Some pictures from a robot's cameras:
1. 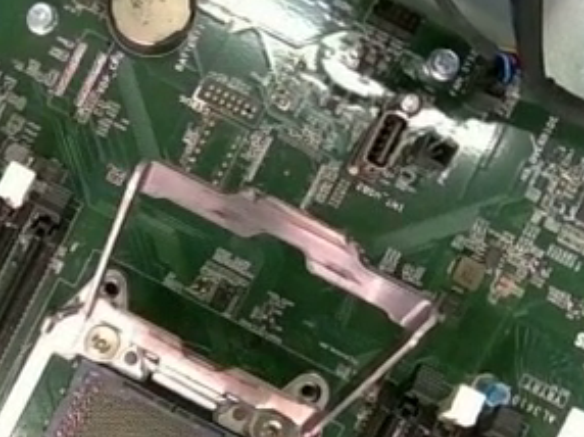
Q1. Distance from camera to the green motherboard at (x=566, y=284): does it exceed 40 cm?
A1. nope

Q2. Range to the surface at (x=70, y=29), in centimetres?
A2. 20.0 cm

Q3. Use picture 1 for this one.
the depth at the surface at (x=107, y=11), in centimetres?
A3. 19.9 cm

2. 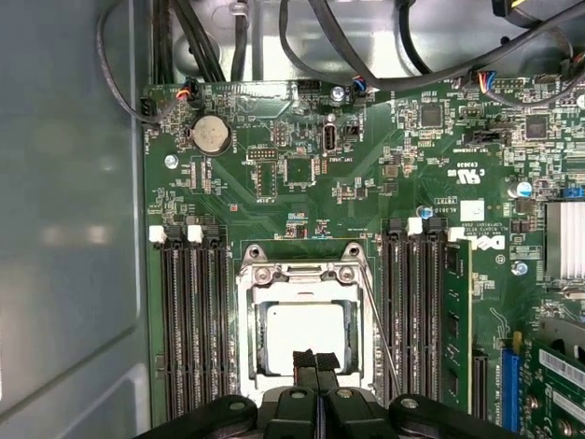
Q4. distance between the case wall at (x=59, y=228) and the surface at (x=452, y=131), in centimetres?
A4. 19.7 cm

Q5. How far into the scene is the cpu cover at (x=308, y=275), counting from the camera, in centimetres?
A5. 20.3 cm

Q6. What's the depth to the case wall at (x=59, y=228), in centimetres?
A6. 14.0 cm

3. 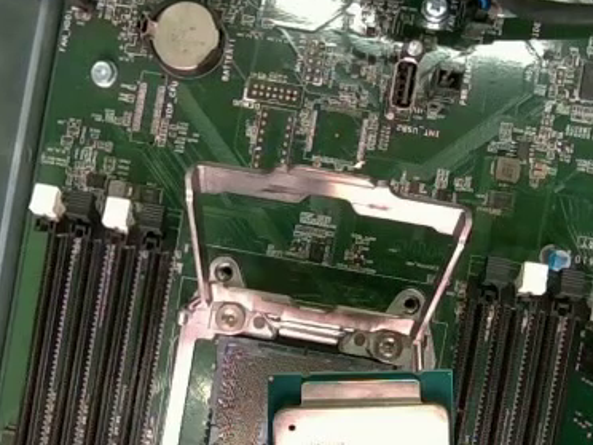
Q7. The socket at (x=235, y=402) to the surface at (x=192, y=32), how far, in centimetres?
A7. 10.9 cm

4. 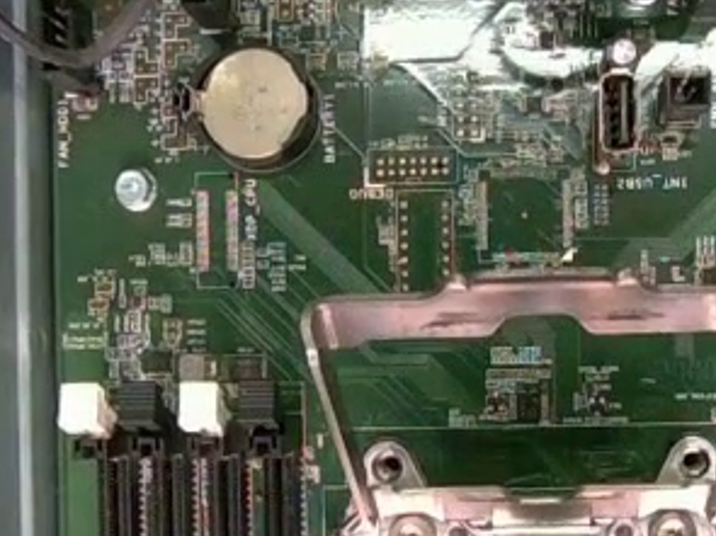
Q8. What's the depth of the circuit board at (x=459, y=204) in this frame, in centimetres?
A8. 17.8 cm

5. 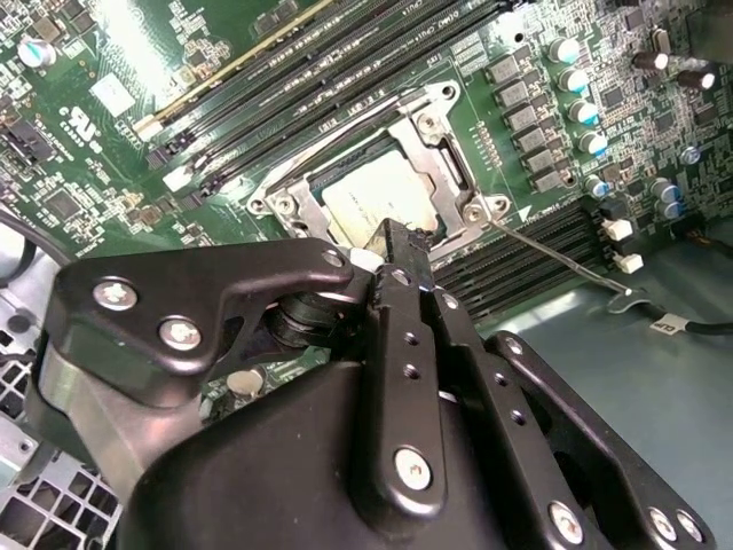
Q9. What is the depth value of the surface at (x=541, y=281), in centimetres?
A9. 22.6 cm

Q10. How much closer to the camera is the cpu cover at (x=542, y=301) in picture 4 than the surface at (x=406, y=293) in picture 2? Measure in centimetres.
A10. 3.1 cm

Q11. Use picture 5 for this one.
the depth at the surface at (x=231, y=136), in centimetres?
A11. 18.4 cm

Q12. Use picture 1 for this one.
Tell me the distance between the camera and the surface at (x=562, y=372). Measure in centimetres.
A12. 21.1 cm

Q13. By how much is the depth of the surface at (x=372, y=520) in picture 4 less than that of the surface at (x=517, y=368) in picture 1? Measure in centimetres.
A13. 3.8 cm

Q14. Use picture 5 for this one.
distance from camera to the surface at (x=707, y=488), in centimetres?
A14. 14.3 cm

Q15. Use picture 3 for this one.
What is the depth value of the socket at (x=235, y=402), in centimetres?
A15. 18.5 cm

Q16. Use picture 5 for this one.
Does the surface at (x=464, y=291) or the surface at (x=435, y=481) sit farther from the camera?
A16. the surface at (x=464, y=291)

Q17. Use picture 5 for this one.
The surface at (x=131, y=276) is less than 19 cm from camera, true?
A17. yep

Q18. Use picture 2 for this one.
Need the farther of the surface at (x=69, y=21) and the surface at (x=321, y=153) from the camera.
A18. the surface at (x=321, y=153)

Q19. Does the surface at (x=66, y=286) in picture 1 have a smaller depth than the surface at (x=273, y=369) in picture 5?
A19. yep

